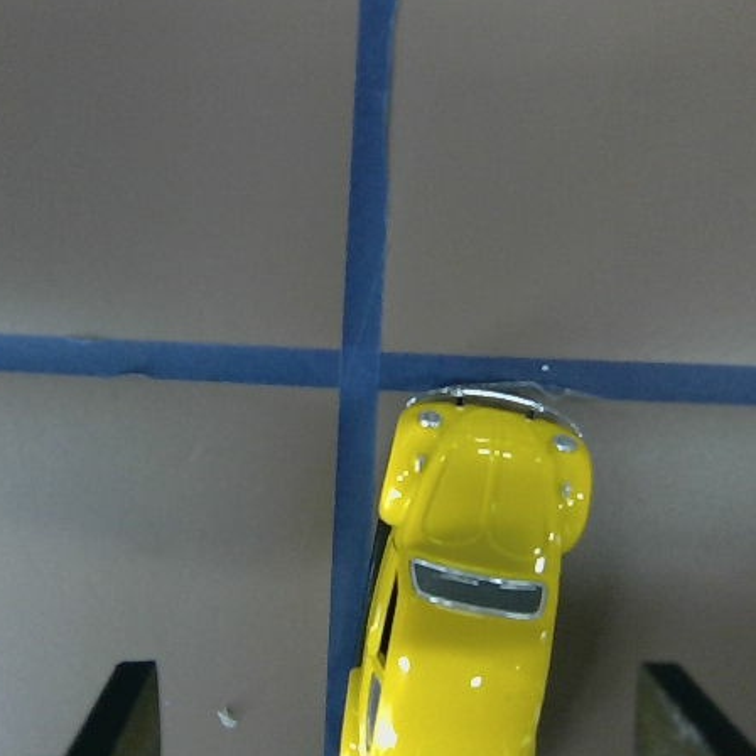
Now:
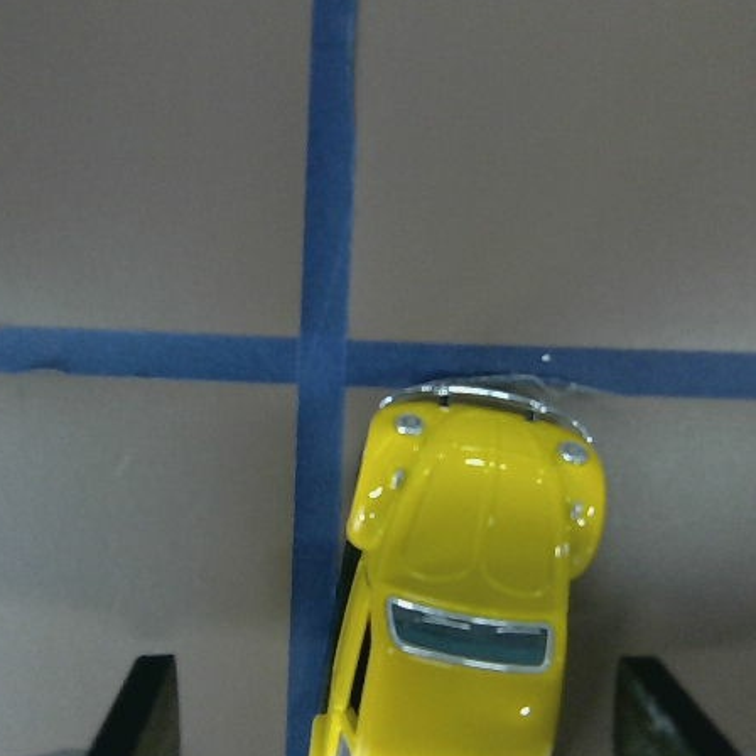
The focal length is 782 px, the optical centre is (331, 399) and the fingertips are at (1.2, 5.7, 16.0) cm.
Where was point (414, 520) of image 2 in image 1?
[432, 497]
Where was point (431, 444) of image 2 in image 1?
[447, 436]
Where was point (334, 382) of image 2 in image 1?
[370, 386]
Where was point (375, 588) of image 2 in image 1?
[401, 552]
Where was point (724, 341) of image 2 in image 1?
[697, 355]
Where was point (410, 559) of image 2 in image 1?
[430, 528]
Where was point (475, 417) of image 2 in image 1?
[484, 414]
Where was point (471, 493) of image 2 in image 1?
[479, 476]
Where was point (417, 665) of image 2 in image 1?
[434, 611]
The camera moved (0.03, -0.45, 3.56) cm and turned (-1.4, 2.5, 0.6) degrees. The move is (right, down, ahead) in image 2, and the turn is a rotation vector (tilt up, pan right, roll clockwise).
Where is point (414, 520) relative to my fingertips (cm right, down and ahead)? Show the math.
In image 1: (432, 497)
Lens distortion: small
Without the rotation = (432, 497) rotated by (1.4, -2.5, -0.6) degrees = (398, 476)
Shift in y = 476 - 520 = -44 px
Pixels from centre = 476 - 399 = 77 px
Depth = (focal length * move down - pixels from centre * move ahead) / shift = (782 * (-0.45) - 77 * 3.56) / (-44) = (-351.9 - 274.12) / (-44) = -626.02 / (-44) = 14.2 cm
Right of the camera = (x - centre x) * depth / focal length = (414 - 331) * 14.2 / 782 = 1.5 cm
Down from the camera = (y - centre y) * depth / focal length = (520 - 399) * 14.2 / 782 = 2.2 cm
From the fingertips = (right, down, depth) - fingertips = (1.5, 2.2, 14.2) - (1.2, 5.7, 16.0) = (0.3, -3.5, -1.8) cm
Between the fingers? no
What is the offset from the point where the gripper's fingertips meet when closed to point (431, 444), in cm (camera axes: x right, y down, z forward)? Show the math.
In image 1: (447, 436)
Lens distortion: small
Without the rotation = (447, 436) rotated by (1.4, -2.5, -0.6) degrees = (413, 416)
Shift in y = 416 - 444 = -28 px
Pixels from centre = 416 - 399 = 17 px
Depth = (focal length * move down - pixels from centre * move ahead) / shift = (782 * (-0.45) - 17 * 3.56) / (-28) = (-351.9 - 60.52) / (-28) = -412.42 / (-28) = 14.7 cm
Right of the camera = (x - centre x) * depth / focal length = (431 - 331) * 14.7 / 782 = 1.9 cm
Down from the camera = (y - centre y) * depth / focal length = (444 - 399) * 14.7 / 782 = 0.8 cm
From the fingertips = (right, down, depth) - fingertips = (1.9, 0.8, 14.7) - (1.2, 5.7, 16.0) = (0.7, -4.9, -1.3) cm
Between the fingers? no
